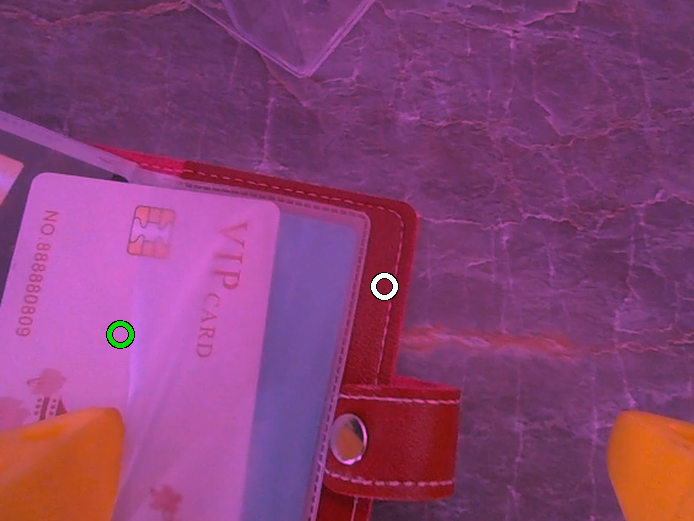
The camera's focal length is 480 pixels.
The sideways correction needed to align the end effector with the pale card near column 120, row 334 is 2.0 in left.
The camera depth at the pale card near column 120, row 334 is 3.9 in.
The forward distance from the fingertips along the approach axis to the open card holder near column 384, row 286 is 1.1 in.
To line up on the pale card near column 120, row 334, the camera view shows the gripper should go up.
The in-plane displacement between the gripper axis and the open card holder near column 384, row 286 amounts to 0.1 in right and 0.7 in up.
